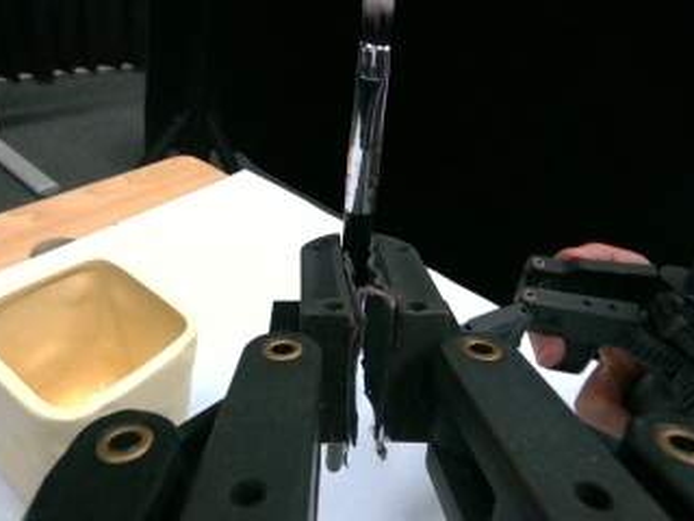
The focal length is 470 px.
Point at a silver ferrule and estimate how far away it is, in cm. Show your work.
Position in the image: (371, 72)
Opposite edges: (359, 214), (375, 45)
Size in pixels = √((375 − 359)² + (214 − 45)²) = 170 px
Actual size ≈ 3.2 cm
Distance from the camera = focal length × actual size / size in pixels = 470 × 3.2 / 170 = 8.8 cm
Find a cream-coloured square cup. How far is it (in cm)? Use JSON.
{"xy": [74, 341], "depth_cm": 26.9}
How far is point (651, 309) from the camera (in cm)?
19.7
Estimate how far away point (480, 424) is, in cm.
6.0
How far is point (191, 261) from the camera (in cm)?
43.5
